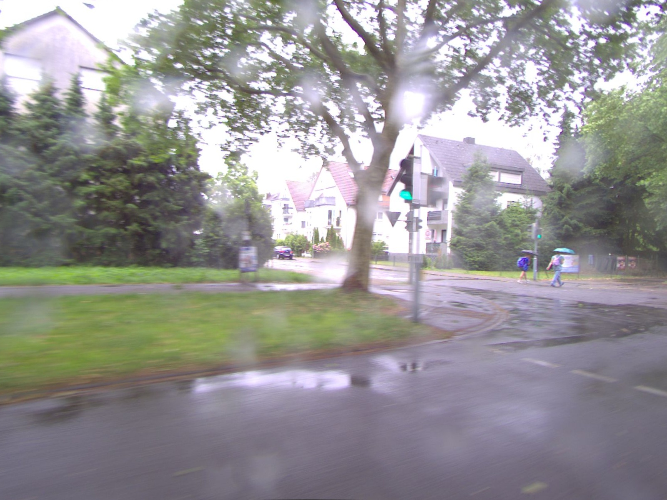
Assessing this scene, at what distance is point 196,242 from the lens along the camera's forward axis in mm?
22234

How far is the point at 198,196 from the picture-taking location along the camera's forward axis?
23806mm

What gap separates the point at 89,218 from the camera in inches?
815

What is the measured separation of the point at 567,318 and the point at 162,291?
30.2ft

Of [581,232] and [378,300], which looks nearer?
[378,300]

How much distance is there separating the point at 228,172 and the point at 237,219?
20.3 meters

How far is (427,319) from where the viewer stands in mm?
8520

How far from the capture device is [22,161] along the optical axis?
18.7 m

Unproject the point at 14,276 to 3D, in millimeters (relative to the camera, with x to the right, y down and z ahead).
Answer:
(-9739, 758, 12025)

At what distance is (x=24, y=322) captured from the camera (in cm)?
592

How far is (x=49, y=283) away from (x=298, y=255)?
36.7 m

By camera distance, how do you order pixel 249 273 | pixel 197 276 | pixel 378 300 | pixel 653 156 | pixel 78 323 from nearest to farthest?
pixel 78 323 < pixel 378 300 < pixel 197 276 < pixel 249 273 < pixel 653 156

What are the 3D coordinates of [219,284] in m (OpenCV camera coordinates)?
(-3.48, 1.00, 12.30)

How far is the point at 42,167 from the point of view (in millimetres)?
19694

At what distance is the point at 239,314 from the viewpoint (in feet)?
23.5

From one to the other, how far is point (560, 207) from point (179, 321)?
3760 centimetres

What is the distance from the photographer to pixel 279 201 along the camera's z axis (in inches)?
2780

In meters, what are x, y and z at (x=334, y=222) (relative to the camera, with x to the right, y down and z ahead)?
(0.12, -3.48, 54.23)

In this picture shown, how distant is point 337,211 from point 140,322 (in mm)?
49329

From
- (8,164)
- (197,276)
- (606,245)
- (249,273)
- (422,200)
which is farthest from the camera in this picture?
(606,245)

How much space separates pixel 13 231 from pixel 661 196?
3832cm

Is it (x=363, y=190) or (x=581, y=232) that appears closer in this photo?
(x=363, y=190)

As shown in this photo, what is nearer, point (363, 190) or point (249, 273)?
point (363, 190)
